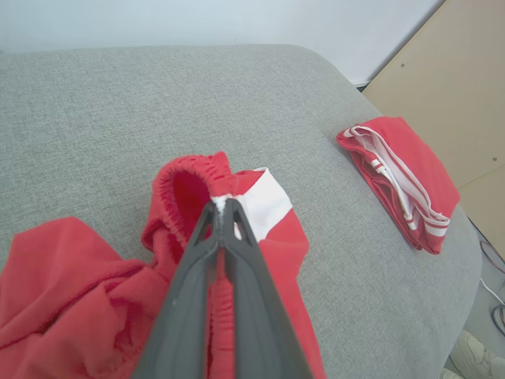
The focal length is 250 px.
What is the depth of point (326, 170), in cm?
28.1
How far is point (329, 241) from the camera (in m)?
0.23
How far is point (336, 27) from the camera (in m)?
0.68
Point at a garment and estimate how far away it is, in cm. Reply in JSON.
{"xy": [401, 169], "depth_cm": 28.3}
